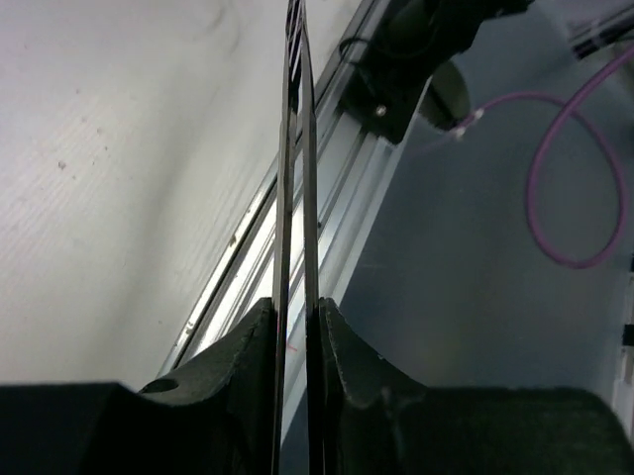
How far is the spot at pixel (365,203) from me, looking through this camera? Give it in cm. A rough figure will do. The spot at pixel (365,203) sits about 34 centimeters away.
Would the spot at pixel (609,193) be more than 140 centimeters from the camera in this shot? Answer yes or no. No.
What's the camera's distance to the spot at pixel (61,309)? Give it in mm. Looks like 226 millimeters.
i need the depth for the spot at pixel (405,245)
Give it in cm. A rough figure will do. Looks like 36 centimeters.
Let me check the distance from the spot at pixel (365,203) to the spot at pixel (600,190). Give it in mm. Around 427 millimeters, point to point.
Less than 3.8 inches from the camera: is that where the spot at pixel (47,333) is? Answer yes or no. No.
